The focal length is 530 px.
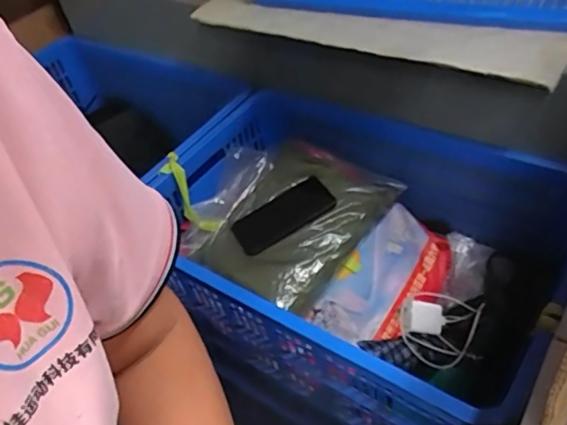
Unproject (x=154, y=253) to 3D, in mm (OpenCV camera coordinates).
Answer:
(-84, 27, 346)

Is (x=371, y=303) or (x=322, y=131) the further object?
(x=322, y=131)

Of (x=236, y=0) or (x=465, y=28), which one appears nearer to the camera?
(x=465, y=28)

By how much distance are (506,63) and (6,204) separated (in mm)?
608

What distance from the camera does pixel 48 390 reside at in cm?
23.2

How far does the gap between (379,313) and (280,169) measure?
325 mm

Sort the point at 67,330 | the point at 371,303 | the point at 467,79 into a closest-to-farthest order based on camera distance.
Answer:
the point at 67,330 → the point at 467,79 → the point at 371,303

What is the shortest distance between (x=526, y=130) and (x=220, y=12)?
51.9 centimetres

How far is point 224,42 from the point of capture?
991 millimetres

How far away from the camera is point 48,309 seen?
0.760 feet

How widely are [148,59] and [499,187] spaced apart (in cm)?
75.0

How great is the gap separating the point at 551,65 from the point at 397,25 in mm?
208

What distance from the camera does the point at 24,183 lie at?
8.67 inches

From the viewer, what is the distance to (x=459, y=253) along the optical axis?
883 mm

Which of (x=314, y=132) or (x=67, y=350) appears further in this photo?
(x=314, y=132)

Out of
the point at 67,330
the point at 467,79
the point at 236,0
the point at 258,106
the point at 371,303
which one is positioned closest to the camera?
the point at 67,330

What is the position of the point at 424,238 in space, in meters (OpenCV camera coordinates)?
(0.233, 0.043, 0.880)

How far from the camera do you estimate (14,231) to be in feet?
0.716

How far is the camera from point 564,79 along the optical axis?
65.9cm

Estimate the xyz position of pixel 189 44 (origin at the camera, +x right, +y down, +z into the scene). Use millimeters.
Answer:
(-191, -340, 1076)

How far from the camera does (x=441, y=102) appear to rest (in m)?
0.752

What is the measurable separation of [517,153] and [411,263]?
22.9 cm

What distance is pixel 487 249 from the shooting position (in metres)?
0.873
